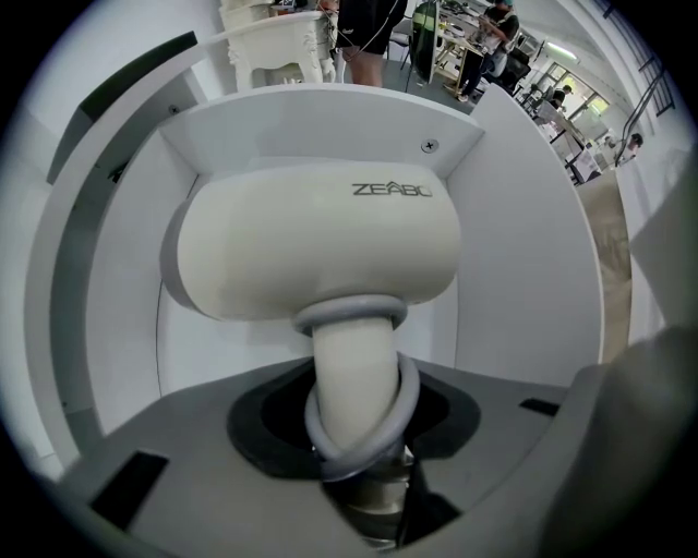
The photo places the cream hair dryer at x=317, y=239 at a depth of 59 mm.
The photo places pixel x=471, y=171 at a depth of 106 mm.
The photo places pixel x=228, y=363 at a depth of 100 mm.
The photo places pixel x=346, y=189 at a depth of 61 mm.
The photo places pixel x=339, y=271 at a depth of 63 mm.
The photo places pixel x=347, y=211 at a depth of 59 mm.
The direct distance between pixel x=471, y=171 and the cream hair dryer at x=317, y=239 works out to 143 mm.
